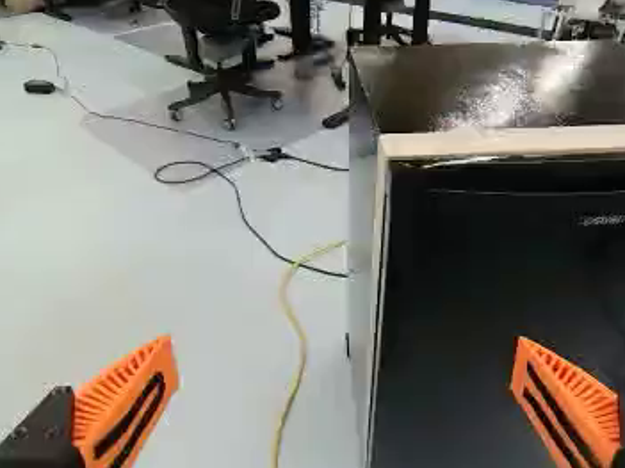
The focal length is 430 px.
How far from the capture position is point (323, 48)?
3.609 metres

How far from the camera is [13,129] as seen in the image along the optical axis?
8.264ft

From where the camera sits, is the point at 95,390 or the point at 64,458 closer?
the point at 64,458

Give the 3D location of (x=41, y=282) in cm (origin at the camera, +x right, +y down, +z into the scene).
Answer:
(-89.9, 16.5, 147.8)

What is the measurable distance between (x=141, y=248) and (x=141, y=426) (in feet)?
5.079

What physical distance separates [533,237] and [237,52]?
2153 mm

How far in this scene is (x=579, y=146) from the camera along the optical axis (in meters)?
0.418

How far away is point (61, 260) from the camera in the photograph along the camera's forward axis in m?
1.565

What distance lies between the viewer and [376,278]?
0.531m

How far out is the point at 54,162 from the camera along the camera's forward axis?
216.7 cm

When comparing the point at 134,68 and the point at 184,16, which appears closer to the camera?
the point at 184,16

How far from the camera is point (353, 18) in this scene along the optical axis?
4.231 m

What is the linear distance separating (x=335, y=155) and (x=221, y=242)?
806mm

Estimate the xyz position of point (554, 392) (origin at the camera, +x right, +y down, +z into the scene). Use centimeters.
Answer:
(8.3, 5.4, 13.6)

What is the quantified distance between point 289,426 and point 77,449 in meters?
0.973

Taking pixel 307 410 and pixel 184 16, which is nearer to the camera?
pixel 307 410

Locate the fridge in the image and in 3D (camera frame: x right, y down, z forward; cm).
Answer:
[558, 314], at (31.2, 10.2, 51.1)

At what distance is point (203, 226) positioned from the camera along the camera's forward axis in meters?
1.677
